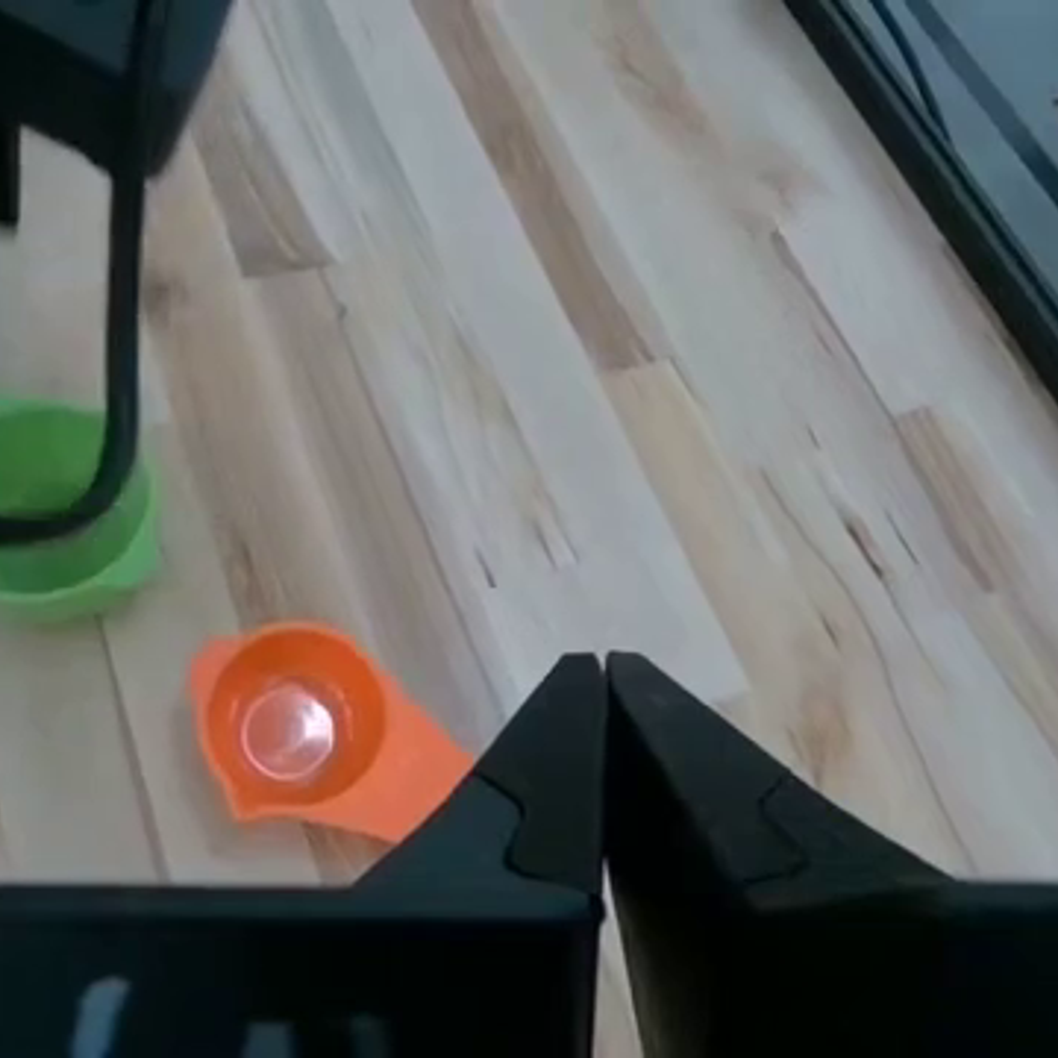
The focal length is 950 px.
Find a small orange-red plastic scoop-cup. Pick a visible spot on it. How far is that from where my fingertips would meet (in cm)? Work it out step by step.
Where the fingertips would meet: pixel (602, 696), depth ~ 10.9 cm
Small orange-red plastic scoop-cup: pixel (330, 753), depth ~ 31.8 cm
Forward = object depth - fingertip depth = 31.8 - 10.9 = 20.9 cm
Right of the fingertips ~ -7.1 cm
Down from the fingertips ~ 5.5 cm
Total distance = sqrt(forward**2 + right**2 + down**2) = sqrt(20.9**2 + (-7.1)**2 + 5.5**2) = 22.7 cm
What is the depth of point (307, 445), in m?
0.376
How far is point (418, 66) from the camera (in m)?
0.480
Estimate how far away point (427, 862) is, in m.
0.061
